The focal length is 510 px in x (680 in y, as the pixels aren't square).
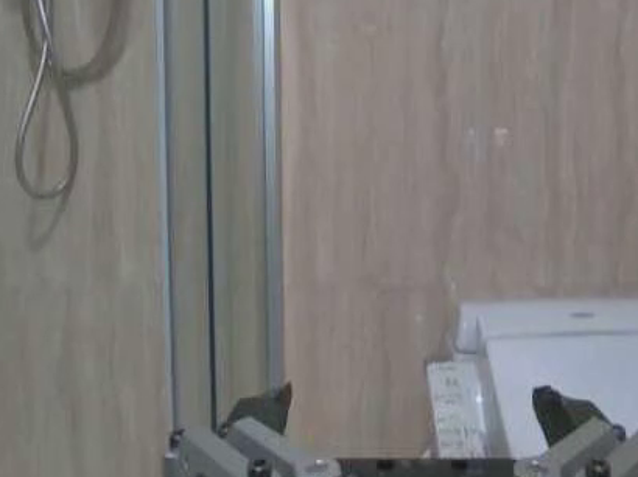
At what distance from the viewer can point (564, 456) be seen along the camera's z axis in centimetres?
13.8

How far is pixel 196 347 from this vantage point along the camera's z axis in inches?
30.93

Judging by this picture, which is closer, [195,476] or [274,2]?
[195,476]

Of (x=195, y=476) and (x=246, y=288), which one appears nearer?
(x=195, y=476)

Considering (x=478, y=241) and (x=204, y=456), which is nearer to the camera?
(x=204, y=456)

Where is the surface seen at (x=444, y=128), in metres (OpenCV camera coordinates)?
(0.271, -0.179, 1.067)

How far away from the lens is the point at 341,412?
111.9 centimetres

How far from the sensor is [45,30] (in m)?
1.129

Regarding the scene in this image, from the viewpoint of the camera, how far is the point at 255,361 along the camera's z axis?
111.3cm

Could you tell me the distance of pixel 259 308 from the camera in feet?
3.661

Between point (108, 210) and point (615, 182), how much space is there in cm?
111.1

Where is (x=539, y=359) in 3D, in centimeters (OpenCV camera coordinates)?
(34.8, 14.5, 75.7)

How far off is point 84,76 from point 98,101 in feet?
0.155

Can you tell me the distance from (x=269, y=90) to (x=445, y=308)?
0.517 meters

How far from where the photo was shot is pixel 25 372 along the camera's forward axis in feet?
3.944

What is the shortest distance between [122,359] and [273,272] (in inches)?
14.14

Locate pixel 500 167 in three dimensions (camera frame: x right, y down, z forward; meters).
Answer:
(0.394, -0.117, 1.057)

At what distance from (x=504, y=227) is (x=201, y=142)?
0.648m

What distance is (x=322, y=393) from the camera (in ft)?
3.695

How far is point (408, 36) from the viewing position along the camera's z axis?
1071 mm

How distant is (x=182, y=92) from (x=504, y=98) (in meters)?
0.660
